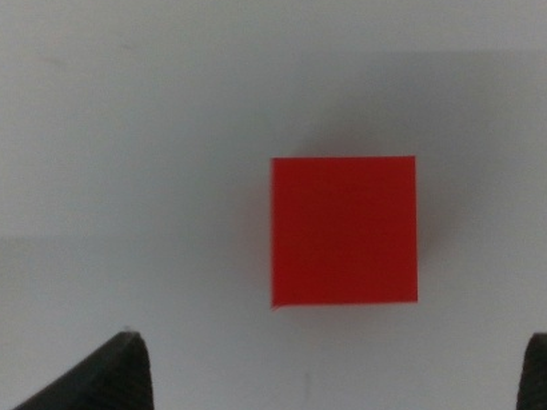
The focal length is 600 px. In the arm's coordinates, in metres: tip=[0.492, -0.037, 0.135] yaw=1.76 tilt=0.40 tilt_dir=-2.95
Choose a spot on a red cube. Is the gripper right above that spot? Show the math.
Red cube: at (344, 198)
Where the gripper would land: (317, 308)
Offset right in the image ≈ 0.007 m
Offset up in the image ≈ 0.043 m
Image right, in the arm's axes = (cos(yaw), sin(yaw)) = (cos(1.76), sin(1.76)) = (-0.188, 0.982)
Image up, in the arm's axes = (-sin(yaw), cos(yaw)) = (-0.982, -0.188)
Move = offset right * image right + offset up * image up = 0.007 * (-0.188, 0.982) + 0.043 * (-0.982, -0.188) = (-0.044, -0.001) m
Target = tip + move = (0.492, -0.037) + (-0.044, -0.001) = (0.448, -0.038) m
Distance to move = sqrt((-0.044)^2 + (-0.001)^2) = 0.044 m
Lined up (within 0.02 m)? 0.044 >= 0.02, so no
